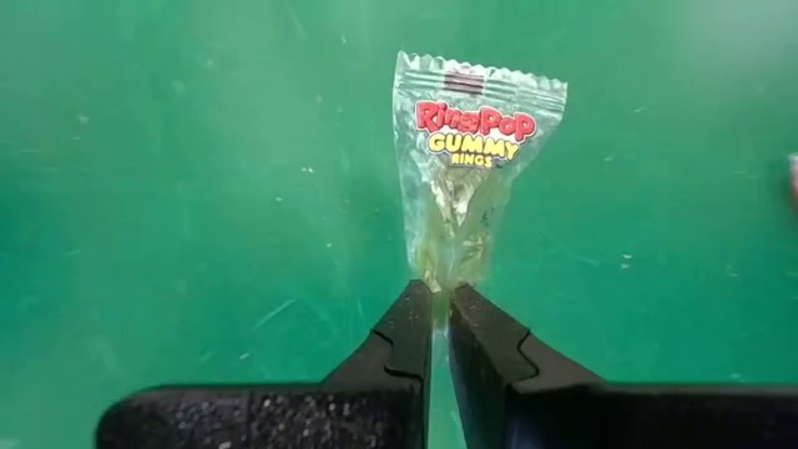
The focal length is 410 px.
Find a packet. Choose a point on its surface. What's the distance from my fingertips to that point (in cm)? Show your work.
Where the fingertips would meet: pixel (440, 299), depth: about 11.0 cm
Packet: pixel (478, 114), depth: about 9.1 cm
Forward = object depth - fingertip depth = 9.1 - 11.0 = -1.9 cm
Right of the fingertips: about 0.7 cm
Down from the fingertips: about -4.5 cm
Straight-line distance = sqrt(forward^2 + right^2 + down^2) = sqrt((-1.9)^2 + 0.7^2 + (-4.5)^2) = 4.9 cm
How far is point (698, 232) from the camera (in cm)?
19.1
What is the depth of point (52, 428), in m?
0.133
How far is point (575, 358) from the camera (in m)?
0.173
